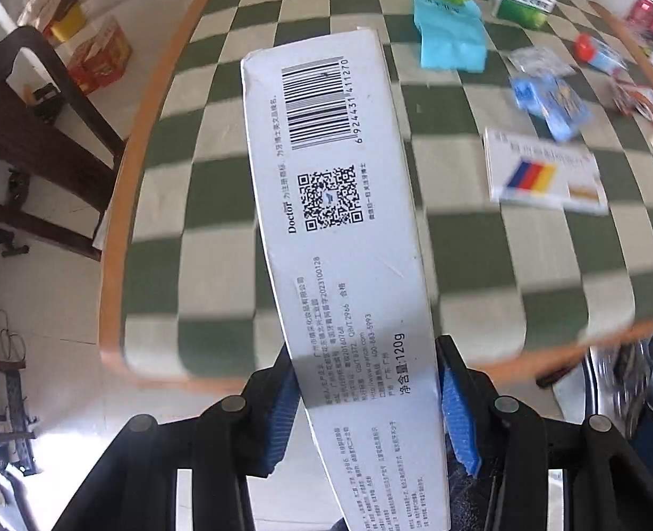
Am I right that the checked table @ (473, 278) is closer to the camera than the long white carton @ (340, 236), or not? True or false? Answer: False
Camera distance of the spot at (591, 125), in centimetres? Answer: 29.5
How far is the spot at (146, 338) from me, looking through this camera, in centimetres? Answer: 27.9
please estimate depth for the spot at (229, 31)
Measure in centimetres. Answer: 38.0
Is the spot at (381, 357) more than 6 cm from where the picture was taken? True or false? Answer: True
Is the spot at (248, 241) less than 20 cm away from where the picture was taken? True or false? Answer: False
